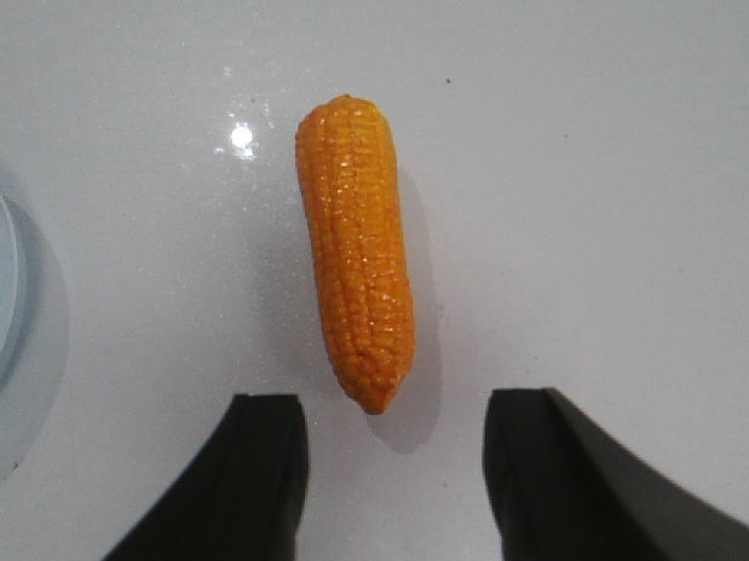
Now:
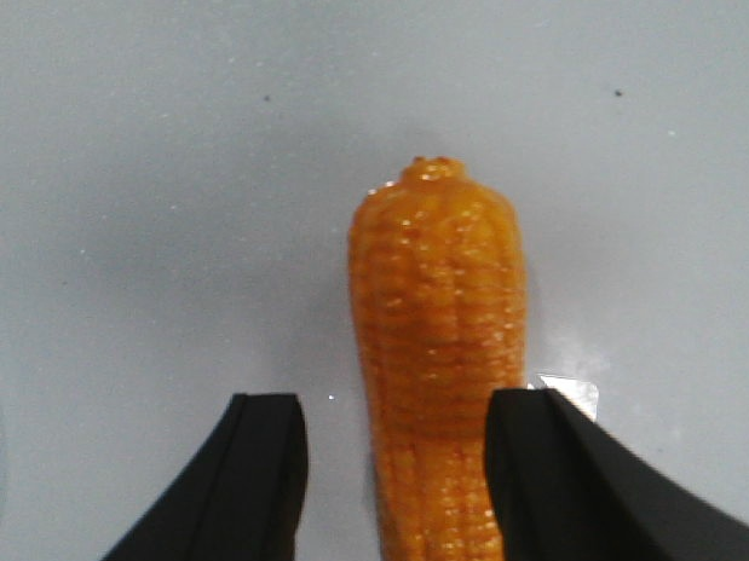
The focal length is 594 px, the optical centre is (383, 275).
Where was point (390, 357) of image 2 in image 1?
[317, 176]
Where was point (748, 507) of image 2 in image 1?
[562, 300]
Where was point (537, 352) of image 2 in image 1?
[417, 220]
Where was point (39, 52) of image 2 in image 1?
[126, 93]
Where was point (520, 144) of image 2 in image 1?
[394, 111]
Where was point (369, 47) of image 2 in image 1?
[307, 74]
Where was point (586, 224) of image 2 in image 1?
[435, 147]
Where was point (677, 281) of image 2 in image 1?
[491, 172]
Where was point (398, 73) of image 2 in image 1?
[324, 84]
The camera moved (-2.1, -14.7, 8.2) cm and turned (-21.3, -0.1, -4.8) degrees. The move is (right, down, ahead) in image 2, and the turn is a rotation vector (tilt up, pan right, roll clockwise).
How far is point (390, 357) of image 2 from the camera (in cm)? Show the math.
Same point in image 1: (317, 176)
Lens distortion: small
Without the rotation = (317, 176) rotated by (21.3, 0.1, 4.8) degrees = (328, -85)
Parallax in y = -85 - 357 = -442 px
Pixels from centre = -85 - 275 = -360 px
Depth = (focal length * move down - pixels from centre * move ahead) / parallax = (594 * (-14.7) - (-360) * 8.2) / (-442) = (-8731.8 - (-2952)) / (-442) = -5779.8 / (-442) = 13.1 cm
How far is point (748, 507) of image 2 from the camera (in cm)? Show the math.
Same point in image 1: (562, 300)
Lens distortion: small
Without the rotation = (562, 300) rotated by (21.3, 0.1, 4.8) degrees = (579, 88)
Parallax in y = 88 - 507 = -419 px
Pixels from centre = 88 - 275 = -187 px
Depth = (focal length * move down - pixels from centre * move ahead) / parallax = (594 * (-14.7) - (-187) * 8.2) / (-419) = (-8731.8 - (-1533.4)) / (-419) = -7198.4 / (-419) = 17.2 cm
